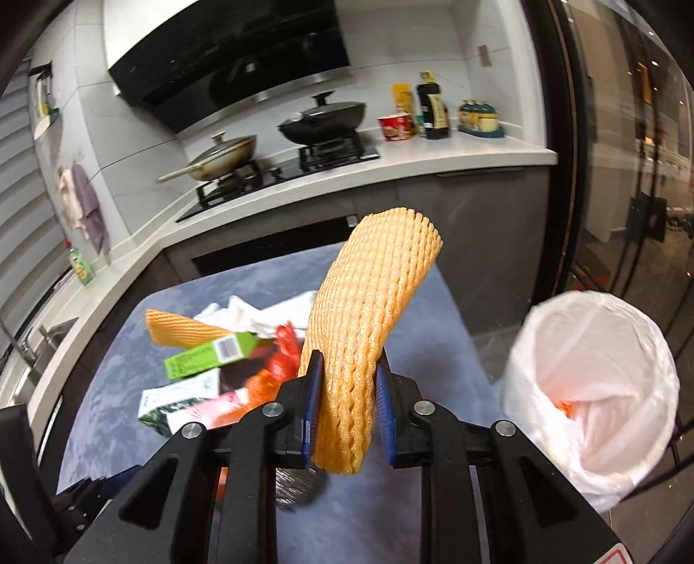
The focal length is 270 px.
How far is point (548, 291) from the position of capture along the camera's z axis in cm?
82.8

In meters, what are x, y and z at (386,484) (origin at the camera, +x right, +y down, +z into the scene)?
(0.031, 0.156, 0.176)

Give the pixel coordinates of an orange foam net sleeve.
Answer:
[369,320]

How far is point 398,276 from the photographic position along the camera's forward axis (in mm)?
119

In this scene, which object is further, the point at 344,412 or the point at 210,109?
the point at 210,109

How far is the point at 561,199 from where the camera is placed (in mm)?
615

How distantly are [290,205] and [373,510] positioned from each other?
0.709 meters

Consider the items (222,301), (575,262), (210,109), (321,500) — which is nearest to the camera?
(321,500)

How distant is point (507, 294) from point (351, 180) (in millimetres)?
707

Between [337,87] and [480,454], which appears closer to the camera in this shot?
[480,454]

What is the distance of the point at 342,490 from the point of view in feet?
0.586

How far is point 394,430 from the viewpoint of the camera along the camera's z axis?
0.071 m

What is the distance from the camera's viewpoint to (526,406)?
186 mm

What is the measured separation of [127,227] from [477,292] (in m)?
1.315

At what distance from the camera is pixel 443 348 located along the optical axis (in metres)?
0.270

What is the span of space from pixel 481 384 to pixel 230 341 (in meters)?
0.252

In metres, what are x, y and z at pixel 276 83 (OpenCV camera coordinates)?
(-0.308, -0.891, 0.864)

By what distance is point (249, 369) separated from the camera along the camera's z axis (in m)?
0.278
